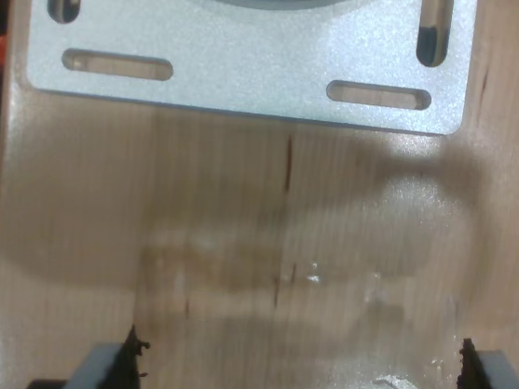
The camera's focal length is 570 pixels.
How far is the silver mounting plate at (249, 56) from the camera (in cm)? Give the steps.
Physical size ≈ 13.1 cm
Opposite edges: (30, 26), (468, 63)
Apparent size = √((468 − 30)² + (63 − 26)²) = 440 px
Distance = focal length × physical size ÷ apparent size = 570 × 13.1 ÷ 440 = 17.0 cm
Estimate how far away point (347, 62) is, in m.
0.174
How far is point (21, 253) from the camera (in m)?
0.180
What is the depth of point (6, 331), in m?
0.182
